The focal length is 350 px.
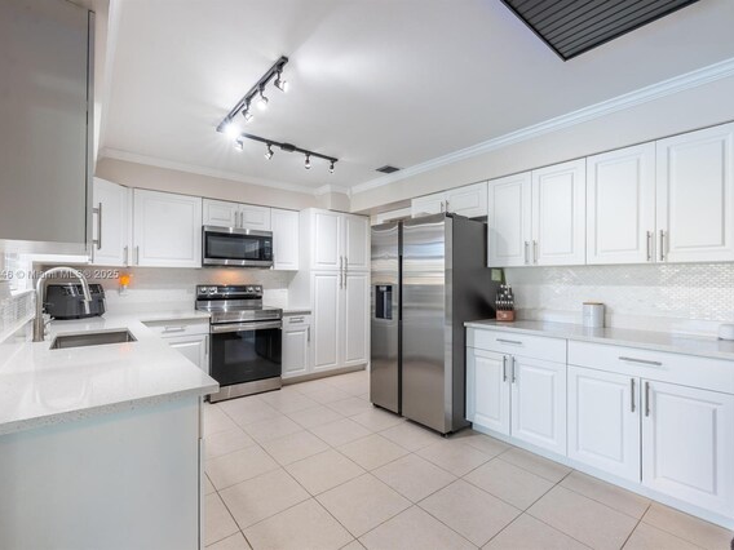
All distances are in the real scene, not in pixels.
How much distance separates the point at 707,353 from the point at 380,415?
241 centimetres

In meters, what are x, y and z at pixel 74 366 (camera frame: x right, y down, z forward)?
(-1.18, 0.37, 1.42)

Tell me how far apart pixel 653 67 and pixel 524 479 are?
2620mm

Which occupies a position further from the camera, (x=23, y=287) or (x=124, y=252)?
(x=124, y=252)

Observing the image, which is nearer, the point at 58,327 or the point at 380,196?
the point at 58,327

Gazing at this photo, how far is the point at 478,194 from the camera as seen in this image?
3292 mm

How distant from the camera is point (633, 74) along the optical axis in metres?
2.12

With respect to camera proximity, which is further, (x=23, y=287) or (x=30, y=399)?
(x=23, y=287)

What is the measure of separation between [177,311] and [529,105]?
376 cm

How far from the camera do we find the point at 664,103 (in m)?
2.25

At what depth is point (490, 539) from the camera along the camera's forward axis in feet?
5.71

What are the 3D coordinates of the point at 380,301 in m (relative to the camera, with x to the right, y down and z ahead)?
(0.14, 0.26, 3.50)

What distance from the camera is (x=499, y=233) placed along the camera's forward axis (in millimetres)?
3130

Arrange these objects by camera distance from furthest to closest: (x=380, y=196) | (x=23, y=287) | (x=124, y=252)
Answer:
(x=380, y=196), (x=124, y=252), (x=23, y=287)

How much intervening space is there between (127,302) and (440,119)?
11.6ft

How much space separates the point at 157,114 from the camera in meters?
2.67

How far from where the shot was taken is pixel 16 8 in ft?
3.59

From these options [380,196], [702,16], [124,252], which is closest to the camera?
[702,16]

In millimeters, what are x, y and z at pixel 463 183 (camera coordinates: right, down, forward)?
(935, -884, 3417)

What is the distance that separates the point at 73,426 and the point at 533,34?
2506 millimetres

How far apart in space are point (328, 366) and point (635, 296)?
330 centimetres

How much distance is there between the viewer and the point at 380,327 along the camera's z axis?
346 cm

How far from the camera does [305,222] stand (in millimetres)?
4531
